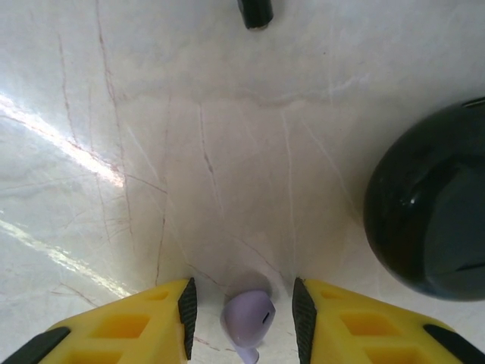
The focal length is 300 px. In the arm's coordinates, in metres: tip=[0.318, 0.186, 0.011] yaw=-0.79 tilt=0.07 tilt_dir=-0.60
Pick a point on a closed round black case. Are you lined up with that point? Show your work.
Closed round black case: at (432, 220)
Where the gripper would land: (243, 295)
Error right in the picture ≈ 0.037 m
Error up in the picture ≈ 0.038 m
Picture right, in the arm's axes = (cos(yaw), sin(yaw)) = (cos(-0.79), sin(-0.79)) = (0.704, -0.710)
Picture up, in the arm's axes = (-sin(yaw), cos(yaw)) = (0.710, 0.704)
Move = error right × picture right + error up × picture up = 0.037 × (0.704, -0.710) + 0.038 × (0.710, 0.704) = (0.053, 0.000) m
New position = tip + move = (0.318, 0.186) + (0.053, 0.000) = (0.371, 0.186) m
Distance to move = √(0.053² + 0.000²) = 0.053 m
Lined up (within 0.02 m)? 0.053 ≥ 0.02, so no
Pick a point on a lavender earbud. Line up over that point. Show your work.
Lavender earbud: at (250, 318)
Where the gripper would land: (243, 295)
Error right in the picture ≈ 0.001 m
Error up in the picture ≈ -0.004 m
Picture right, in the arm's axes = (cos(yaw), sin(yaw)) = (cos(-0.79), sin(-0.79)) = (0.704, -0.710)
Picture up, in the arm's axes = (-sin(yaw), cos(yaw)) = (0.710, 0.704)
Move = error right × picture right + error up × picture up = 0.001 × (0.704, -0.710) + (-0.004) × (0.710, 0.704) = (-0.002, -0.004) m
New position = tip + move = (0.318, 0.186) + (-0.002, -0.004) = (0.316, 0.182) m
Distance to move = √((-0.002)² + (-0.004)²) = 0.004 m
Already lined up (within 0.02 m)? 0.004 < 0.02, so yes
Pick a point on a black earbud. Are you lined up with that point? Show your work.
Black earbud: at (255, 11)
Where the gripper would land: (243, 295)
Error right in the picture ≈ 0.002 m
Error up in the picture ≈ 0.076 m
Picture right, in the arm's axes = (cos(yaw), sin(yaw)) = (cos(-0.79), sin(-0.79)) = (0.704, -0.710)
Picture up, in the arm's axes = (-sin(yaw), cos(yaw)) = (0.710, 0.704)
Move = error right × picture right + error up × picture up = 0.002 × (0.704, -0.710) + 0.076 × (0.710, 0.704) = (0.055, 0.052) m
New position = tip + move = (0.318, 0.186) + (0.055, 0.052) = (0.373, 0.238) m
Distance to move = √(0.055² + 0.052²) = 0.076 m
Lined up (within 0.02 m)? 0.076 ≥ 0.02, so no
